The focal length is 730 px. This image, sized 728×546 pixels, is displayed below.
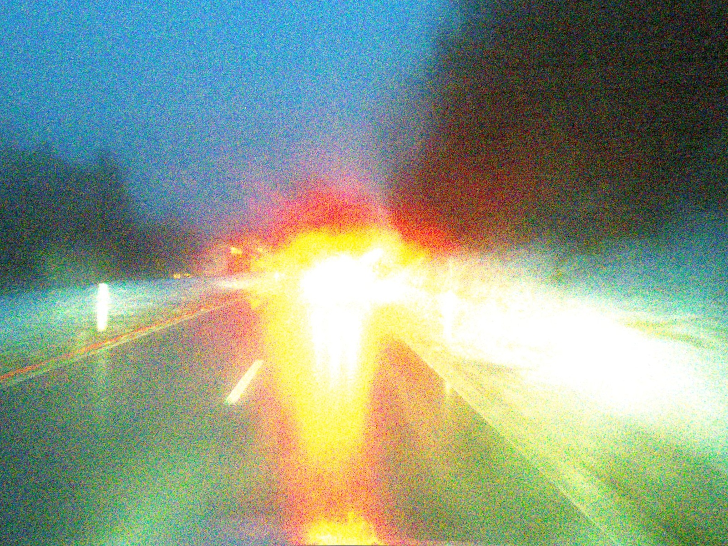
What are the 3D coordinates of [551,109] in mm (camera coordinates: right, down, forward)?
(4950, -4116, 19497)

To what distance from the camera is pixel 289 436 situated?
6767mm

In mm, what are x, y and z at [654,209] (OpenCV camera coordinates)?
(5667, -1180, 14527)

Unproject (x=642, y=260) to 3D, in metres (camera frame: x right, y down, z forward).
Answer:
(4.92, -0.21, 13.12)

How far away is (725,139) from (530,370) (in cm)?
772

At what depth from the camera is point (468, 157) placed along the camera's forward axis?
33.6 m

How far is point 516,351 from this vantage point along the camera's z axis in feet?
44.9

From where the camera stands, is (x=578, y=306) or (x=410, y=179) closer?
(x=578, y=306)

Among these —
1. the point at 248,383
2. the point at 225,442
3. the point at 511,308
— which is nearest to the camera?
the point at 225,442

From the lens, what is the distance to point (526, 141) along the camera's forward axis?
76.2 ft

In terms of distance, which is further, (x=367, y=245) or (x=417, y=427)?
(x=367, y=245)

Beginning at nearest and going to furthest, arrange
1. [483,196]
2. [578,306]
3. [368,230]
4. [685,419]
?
[685,419] → [578,306] → [483,196] → [368,230]

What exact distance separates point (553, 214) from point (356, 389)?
12594 mm

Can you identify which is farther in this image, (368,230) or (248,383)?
(368,230)

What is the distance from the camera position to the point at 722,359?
777 centimetres

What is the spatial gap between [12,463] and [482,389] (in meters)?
5.58

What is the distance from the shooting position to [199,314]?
71.2ft

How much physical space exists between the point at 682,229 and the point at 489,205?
14.2m

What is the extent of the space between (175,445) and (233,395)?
7.87 ft

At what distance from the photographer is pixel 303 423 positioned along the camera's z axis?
24.1ft

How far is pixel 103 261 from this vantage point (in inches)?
591

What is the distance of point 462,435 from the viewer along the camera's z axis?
6990mm

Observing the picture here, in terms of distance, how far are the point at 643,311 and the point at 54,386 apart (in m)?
7.95
